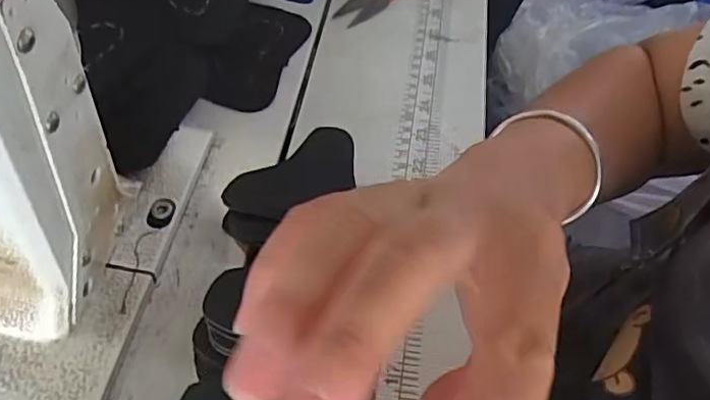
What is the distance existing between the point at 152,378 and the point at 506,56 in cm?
47.9

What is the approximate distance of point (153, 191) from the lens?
12.20 inches

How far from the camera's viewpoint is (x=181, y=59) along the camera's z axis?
1.176 feet

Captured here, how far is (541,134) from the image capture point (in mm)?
272

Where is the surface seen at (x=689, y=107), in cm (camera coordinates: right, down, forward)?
(17.6, -4.9, 30.7)

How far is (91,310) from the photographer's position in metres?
0.267

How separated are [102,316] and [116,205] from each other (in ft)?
0.166

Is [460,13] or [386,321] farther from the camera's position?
[460,13]

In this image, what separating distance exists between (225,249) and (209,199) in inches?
1.31

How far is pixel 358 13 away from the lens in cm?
45.2

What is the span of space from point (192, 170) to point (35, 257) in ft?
0.351

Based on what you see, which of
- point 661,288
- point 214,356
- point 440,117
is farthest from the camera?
point 440,117

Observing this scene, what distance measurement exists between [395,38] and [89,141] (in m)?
0.251

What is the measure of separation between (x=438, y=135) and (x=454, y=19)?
0.126 meters

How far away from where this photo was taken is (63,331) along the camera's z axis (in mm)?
258

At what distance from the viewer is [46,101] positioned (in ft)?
0.649

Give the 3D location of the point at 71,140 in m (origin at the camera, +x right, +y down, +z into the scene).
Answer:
(-0.104, -0.022, 0.222)

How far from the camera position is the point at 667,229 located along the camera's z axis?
0.908 ft

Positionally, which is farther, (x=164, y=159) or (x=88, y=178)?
(x=164, y=159)

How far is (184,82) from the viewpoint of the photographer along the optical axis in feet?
1.188

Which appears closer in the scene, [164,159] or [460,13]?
[164,159]

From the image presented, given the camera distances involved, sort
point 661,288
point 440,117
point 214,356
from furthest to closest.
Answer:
point 440,117 > point 661,288 > point 214,356

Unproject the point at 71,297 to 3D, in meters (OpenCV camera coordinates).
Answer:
(-0.118, 0.041, 0.253)
